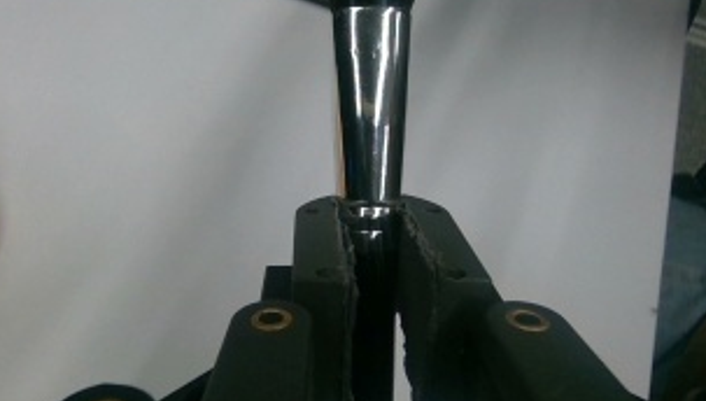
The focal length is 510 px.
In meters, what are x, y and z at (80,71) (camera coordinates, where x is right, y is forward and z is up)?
(-0.142, 0.255, 0.067)

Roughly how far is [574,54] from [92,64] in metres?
0.264

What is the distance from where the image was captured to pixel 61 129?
239mm

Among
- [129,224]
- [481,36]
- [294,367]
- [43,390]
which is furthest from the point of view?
[481,36]

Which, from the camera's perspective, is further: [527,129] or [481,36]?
[481,36]

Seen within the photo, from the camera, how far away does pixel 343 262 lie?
79 millimetres

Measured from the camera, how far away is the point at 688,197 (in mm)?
431

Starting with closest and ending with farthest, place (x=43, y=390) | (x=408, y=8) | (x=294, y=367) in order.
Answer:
1. (x=294, y=367)
2. (x=408, y=8)
3. (x=43, y=390)

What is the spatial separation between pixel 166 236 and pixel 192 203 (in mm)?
19

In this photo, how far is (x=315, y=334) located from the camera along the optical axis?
7.6 cm

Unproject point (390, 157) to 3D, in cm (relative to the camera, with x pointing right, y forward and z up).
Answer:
(0.6, 8.9, 0.8)

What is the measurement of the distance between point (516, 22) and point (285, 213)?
7.11 inches

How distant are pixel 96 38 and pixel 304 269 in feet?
0.818

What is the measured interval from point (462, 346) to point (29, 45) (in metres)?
0.283

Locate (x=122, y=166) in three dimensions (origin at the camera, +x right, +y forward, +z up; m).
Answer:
(-0.109, 0.233, 0.016)

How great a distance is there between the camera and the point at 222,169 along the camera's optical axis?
0.238 m

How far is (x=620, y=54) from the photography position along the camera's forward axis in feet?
0.979

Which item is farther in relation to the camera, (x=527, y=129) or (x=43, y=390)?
(x=527, y=129)

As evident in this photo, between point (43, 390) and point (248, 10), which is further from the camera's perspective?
point (248, 10)

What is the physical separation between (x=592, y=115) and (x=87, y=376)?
27.2cm

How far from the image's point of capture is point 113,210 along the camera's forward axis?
0.223 m

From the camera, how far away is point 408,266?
87 millimetres

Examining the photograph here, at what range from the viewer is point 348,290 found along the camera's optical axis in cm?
7.5
